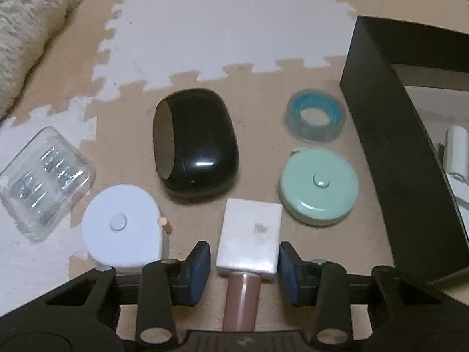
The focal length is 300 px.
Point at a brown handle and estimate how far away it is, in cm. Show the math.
Pixel: (243, 285)
Edge pixels: (225, 300), (257, 304)
Span in the image = sqrt((257 - 225)**2 + (304 - 300)**2) = 32 px
True span ~ 1.5 cm
Depth = focal length * true span / span in the image = 300 * 1.5 / 32 = 14.1 cm
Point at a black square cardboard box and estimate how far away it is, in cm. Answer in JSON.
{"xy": [410, 173], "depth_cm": 14.0}
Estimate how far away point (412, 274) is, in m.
0.138
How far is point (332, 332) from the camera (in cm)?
6.2
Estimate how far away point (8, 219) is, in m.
0.176
